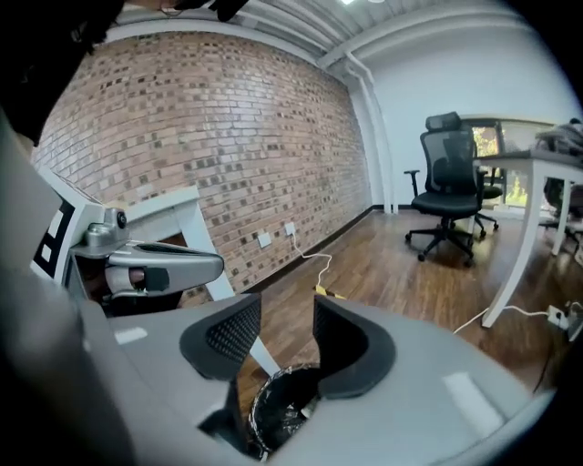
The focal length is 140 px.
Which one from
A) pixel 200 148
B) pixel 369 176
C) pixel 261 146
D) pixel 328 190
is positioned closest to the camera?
pixel 200 148

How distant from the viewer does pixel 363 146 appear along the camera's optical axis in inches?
75.56

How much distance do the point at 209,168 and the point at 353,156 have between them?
1830 millimetres

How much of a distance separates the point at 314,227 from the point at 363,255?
1.689 feet

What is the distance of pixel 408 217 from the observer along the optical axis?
1.550m

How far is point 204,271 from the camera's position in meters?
0.112

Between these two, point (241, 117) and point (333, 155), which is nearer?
point (241, 117)

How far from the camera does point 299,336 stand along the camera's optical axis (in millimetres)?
589

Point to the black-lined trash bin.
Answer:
(266,414)

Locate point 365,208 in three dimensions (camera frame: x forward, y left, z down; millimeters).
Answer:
(2035, -1206, -328)

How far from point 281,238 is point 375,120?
207.1 cm

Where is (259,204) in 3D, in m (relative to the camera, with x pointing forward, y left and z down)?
(0.933, 0.214, -0.173)

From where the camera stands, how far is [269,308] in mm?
811

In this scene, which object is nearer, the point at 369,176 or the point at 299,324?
the point at 299,324

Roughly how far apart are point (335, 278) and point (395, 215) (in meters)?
1.562

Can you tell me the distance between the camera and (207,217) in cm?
73.1

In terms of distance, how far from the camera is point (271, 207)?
990 millimetres

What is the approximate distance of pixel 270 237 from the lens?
1008 millimetres
